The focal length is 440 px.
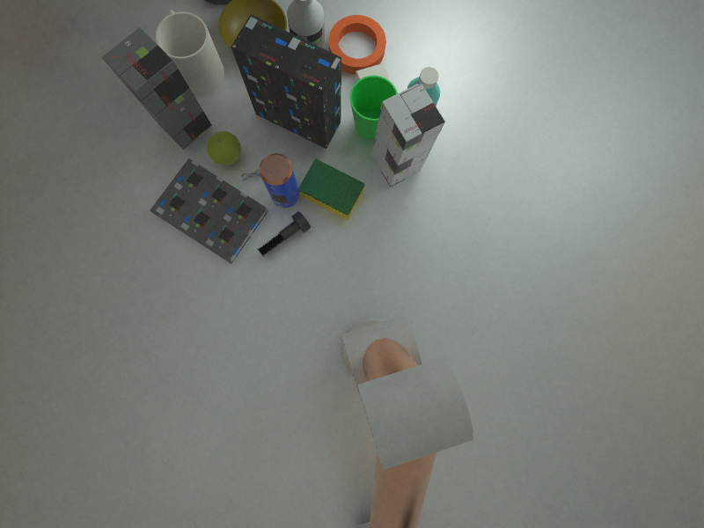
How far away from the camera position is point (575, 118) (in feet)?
2.844

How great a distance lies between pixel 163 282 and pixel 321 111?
1.347 ft

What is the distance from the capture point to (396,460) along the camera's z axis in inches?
16.43

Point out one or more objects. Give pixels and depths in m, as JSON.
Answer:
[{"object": "box", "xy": [158, 86], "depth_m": 0.659}, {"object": "book", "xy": [209, 210], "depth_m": 0.797}, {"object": "mug", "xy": [185, 42], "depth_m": 0.821}, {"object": "bolt", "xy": [287, 232], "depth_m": 0.783}]

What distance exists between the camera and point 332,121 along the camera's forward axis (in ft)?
2.555

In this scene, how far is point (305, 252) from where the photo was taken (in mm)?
808

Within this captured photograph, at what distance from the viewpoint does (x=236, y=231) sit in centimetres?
79.2

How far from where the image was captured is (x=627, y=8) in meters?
0.910

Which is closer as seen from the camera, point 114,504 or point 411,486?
point 411,486

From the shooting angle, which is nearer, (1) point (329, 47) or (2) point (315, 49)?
(2) point (315, 49)

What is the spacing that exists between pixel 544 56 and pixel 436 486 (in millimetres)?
843

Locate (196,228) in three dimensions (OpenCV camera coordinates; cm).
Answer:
(-27.9, -6.4, 79.1)

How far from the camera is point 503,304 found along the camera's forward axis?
0.804 metres

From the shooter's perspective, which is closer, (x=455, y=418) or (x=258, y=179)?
(x=455, y=418)

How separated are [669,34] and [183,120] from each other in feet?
3.211

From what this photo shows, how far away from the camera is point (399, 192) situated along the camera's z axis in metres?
0.831

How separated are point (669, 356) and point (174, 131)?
0.971m

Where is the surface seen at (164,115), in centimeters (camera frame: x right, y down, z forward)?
(-30.6, -24.2, 71.7)
